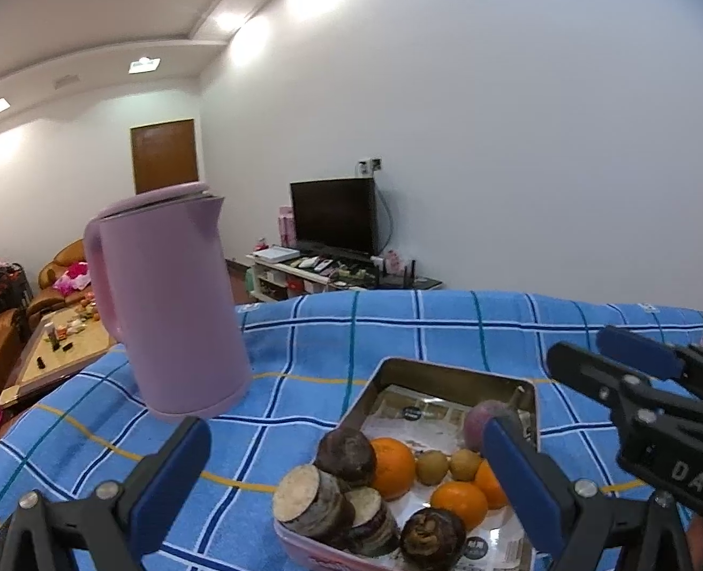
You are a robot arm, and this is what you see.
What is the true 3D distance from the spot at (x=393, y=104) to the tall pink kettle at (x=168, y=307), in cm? 173.8 cm
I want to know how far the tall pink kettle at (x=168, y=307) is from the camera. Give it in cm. 26.1 cm
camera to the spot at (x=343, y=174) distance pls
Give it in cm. 203.6 cm
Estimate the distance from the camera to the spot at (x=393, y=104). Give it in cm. 160.5 cm
